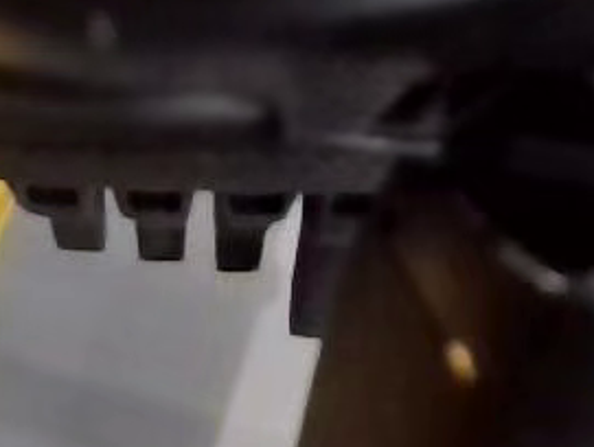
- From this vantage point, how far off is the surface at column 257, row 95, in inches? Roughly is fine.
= 2
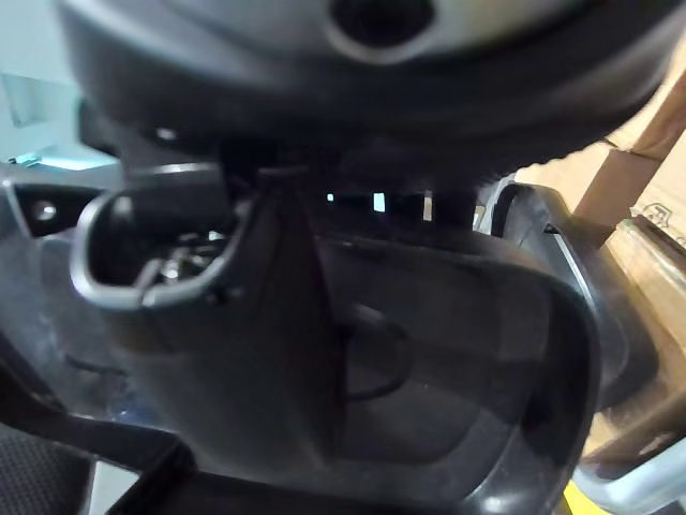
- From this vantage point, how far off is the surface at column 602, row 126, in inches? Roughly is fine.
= 2
